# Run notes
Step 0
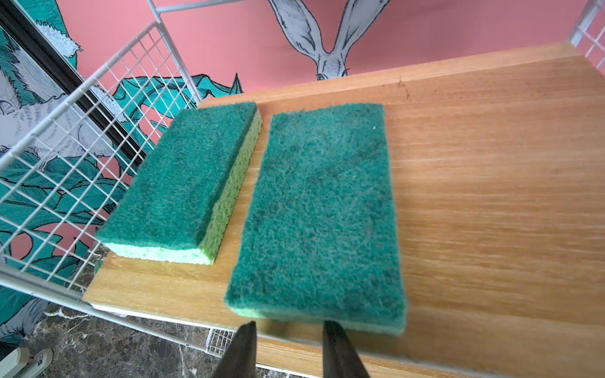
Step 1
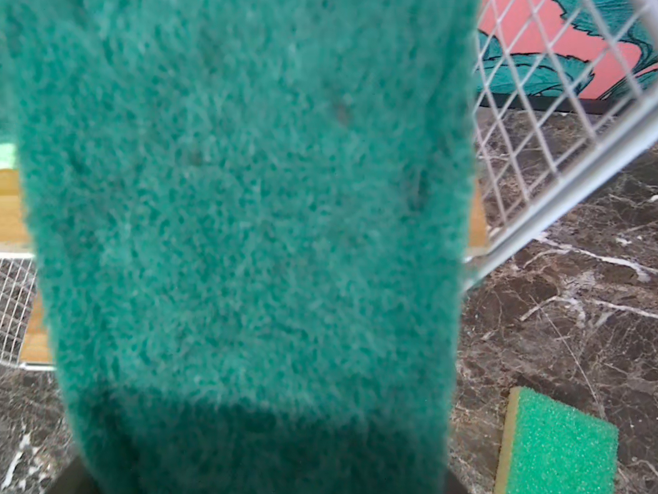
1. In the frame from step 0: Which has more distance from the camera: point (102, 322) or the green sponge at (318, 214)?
Point (102, 322) is the more distant one.
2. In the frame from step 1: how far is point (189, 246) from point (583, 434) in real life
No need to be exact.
My estimate is 39 centimetres.
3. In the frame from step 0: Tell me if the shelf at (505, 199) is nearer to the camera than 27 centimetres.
Yes.
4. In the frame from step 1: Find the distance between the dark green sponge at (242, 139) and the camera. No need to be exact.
6 centimetres or so.
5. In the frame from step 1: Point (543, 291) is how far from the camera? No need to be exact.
43 centimetres.
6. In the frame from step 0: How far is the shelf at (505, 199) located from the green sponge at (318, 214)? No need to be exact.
roughly 9 centimetres
